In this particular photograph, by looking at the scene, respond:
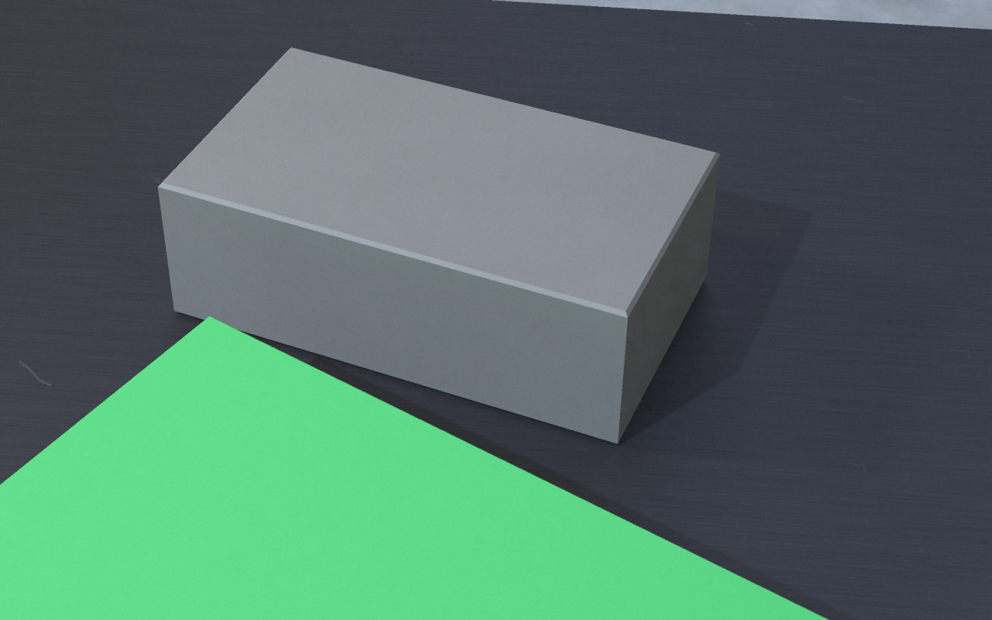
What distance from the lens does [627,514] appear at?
1.179 ft

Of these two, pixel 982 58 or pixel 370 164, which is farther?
pixel 982 58

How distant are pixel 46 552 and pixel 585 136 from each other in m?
0.15

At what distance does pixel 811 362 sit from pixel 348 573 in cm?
13.1

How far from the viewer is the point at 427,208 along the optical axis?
0.38m

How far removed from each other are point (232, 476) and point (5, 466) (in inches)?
2.57

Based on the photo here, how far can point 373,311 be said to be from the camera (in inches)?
14.90

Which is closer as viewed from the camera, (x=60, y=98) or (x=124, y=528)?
(x=124, y=528)

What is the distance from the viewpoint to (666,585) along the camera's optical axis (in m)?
0.31

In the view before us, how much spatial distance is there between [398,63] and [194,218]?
0.384ft

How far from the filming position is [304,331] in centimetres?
39.1

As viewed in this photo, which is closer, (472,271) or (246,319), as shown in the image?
(472,271)

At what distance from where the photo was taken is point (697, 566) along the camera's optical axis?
1.025ft

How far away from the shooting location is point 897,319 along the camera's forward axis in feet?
1.33

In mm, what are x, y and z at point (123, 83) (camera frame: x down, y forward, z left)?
(-59, 474, 97)

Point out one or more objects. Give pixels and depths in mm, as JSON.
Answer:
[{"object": "box", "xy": [444, 238], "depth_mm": 368}]

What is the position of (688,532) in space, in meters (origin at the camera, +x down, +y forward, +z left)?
(0.044, 0.356, -0.038)

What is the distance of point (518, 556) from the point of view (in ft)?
1.03
